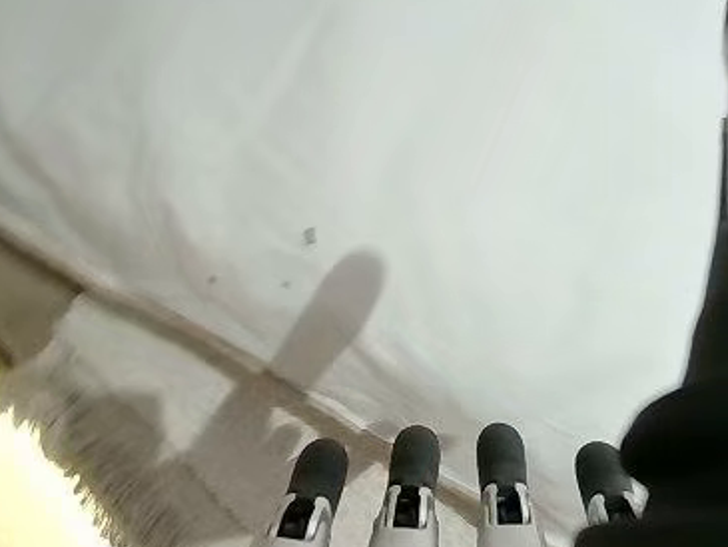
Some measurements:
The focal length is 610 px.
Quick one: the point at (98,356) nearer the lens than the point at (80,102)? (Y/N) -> N
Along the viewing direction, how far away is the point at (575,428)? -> 22.7 centimeters
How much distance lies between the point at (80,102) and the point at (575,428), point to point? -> 22.6 centimeters
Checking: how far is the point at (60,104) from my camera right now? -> 25.7 centimeters
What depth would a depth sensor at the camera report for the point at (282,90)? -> 24.7 centimeters
